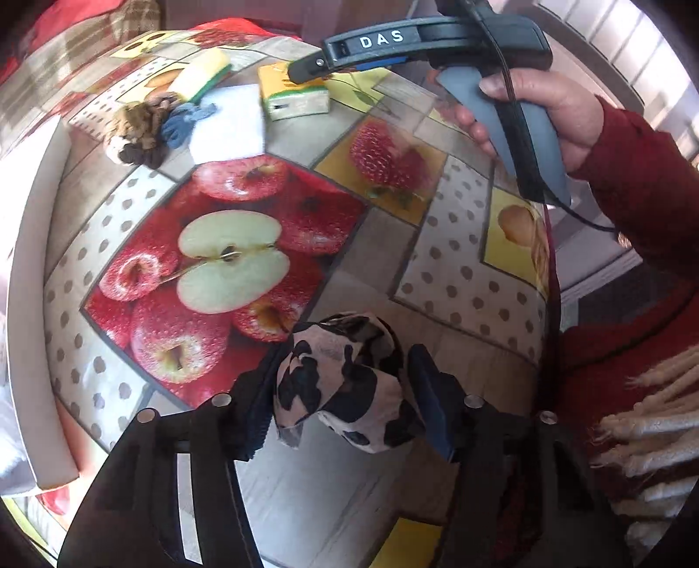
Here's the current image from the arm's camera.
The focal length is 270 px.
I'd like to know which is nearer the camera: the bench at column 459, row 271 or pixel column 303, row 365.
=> The closer one is pixel column 303, row 365.
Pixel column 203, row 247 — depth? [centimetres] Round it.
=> 14cm from the camera.
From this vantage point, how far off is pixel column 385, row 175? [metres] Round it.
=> Around 0.19m.
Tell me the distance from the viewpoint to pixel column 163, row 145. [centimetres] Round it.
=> Around 14cm.
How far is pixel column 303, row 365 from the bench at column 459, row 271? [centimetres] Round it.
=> Roughly 12cm.
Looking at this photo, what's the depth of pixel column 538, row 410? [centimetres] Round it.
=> The depth is 14cm.
